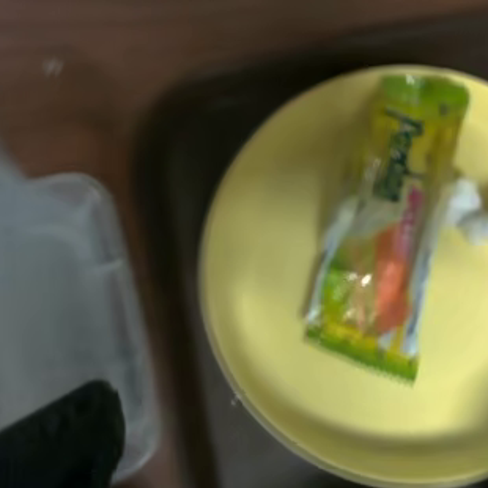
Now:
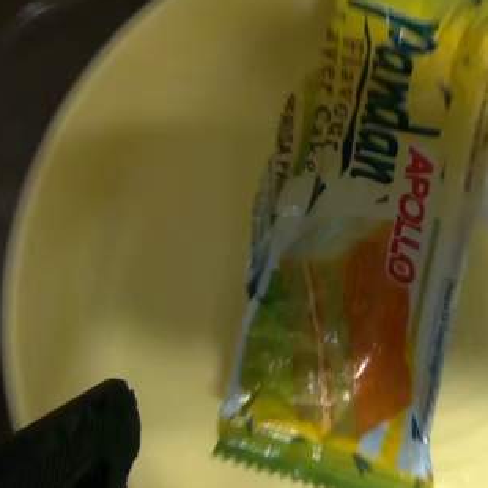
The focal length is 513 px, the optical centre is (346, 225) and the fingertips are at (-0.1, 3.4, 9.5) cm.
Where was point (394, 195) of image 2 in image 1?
[400, 209]
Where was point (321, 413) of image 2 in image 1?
[361, 322]
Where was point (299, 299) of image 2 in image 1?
[350, 260]
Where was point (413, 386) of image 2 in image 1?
[408, 308]
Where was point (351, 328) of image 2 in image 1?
[377, 276]
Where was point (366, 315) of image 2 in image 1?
[384, 269]
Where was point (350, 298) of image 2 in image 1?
[376, 260]
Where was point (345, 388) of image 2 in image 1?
[373, 309]
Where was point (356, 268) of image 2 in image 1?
[380, 245]
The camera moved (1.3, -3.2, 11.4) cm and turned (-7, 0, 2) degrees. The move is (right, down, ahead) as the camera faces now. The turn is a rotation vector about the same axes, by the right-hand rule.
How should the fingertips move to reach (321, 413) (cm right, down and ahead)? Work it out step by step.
Same point in image 1: (361, 322)
Lens distortion: small
Corrected for the turn = (361, 322) rotated by (7, 0, -2) degrees = (363, 258)
Parallax in y = 258 - 413 = -155 px
Pixels from centre = 258 - 225 = 33 px
Depth = (focal length · move down - pixels from centre · move ahead) / parallax = (513 · (-3.2) - 33 · 11.4) / (-155) = (-1641.6 - 376.2) / (-155) = -2017.8 / (-155) = 13.0 cm
Right of the camera = (x - centre x) · depth / focal length = (321 - 346) · 13.0 / 513 = -0.6 cm
Down from the camera = (y - centre y) · depth / focal length = (413 - 225) · 13.0 / 513 = 4.8 cm
Offset = (right, down, depth) - fingertips = (-0.6, 4.8, 13.0) - (-0.1, 3.4, 9.5) = (-0.5, 1.4, 3.5) cm
Between the fingers? no
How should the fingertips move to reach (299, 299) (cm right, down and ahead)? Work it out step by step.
Same point in image 1: (350, 260)
Lens distortion: small
Corrected for the turn = (350, 260) rotated by (7, 0, -2) degrees = (350, 197)
Parallax in y = 197 - 299 = -102 px
Pixels from centre = 197 - 225 = -28 px
Depth = (focal length · move down - pixels from centre · move ahead) / parallax = (513 · (-3.2) - (-28) · 11.4) / (-102) = (-1641.6 - (-319.2)) / (-102) = -1322.4 / (-102) = 13.0 cm
Right of the camera = (x - centre x) · depth / focal length = (299 - 346) · 13.0 / 513 = -1.2 cm
Down from the camera = (y - centre y) · depth / focal length = (299 - 225) · 13.0 / 513 = 1.9 cm
Offset = (right, down, depth) - fingertips = (-1.2, 1.9, 13.0) - (-0.1, 3.4, 9.5) = (-1.1, -1.5, 3.5) cm
Between the fingers? no
